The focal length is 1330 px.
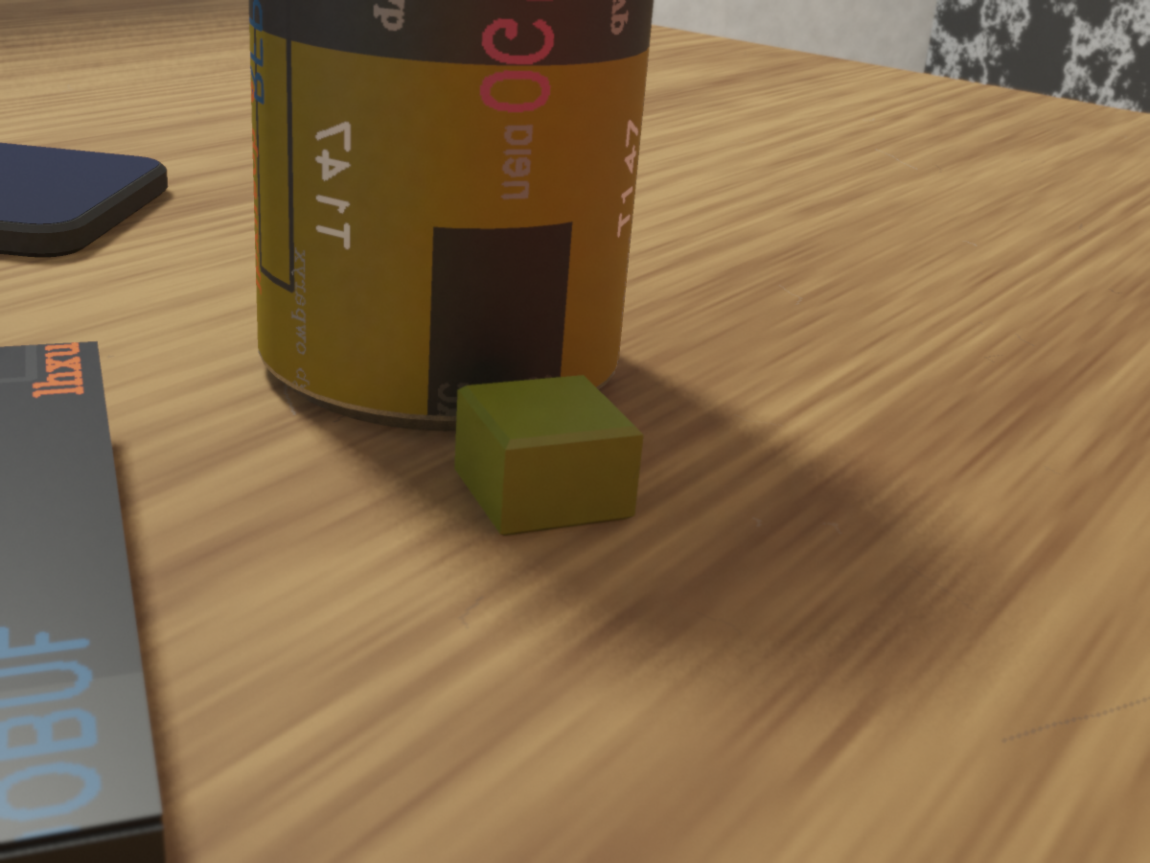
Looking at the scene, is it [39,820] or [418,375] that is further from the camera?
[418,375]

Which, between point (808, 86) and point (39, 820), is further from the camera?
point (808, 86)

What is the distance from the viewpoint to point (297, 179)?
23.2 cm

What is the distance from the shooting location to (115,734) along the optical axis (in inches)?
5.50

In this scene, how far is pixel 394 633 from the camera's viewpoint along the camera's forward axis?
18.7 centimetres

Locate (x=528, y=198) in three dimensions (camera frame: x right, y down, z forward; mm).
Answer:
(-8, -40, 229)

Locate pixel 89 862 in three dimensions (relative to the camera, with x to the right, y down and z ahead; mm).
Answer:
(-47, 41, 128)

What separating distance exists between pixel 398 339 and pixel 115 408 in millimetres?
56

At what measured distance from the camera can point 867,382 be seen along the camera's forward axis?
0.286 meters

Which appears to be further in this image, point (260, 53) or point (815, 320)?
point (815, 320)

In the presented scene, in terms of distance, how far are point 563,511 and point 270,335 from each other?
7.4 centimetres

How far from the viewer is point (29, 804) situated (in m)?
0.129

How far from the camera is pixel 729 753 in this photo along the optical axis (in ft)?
0.554

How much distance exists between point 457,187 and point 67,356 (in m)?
0.073

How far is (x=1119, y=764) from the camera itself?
173 millimetres

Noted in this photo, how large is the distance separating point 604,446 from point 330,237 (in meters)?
0.063

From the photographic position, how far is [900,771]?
16.8 centimetres
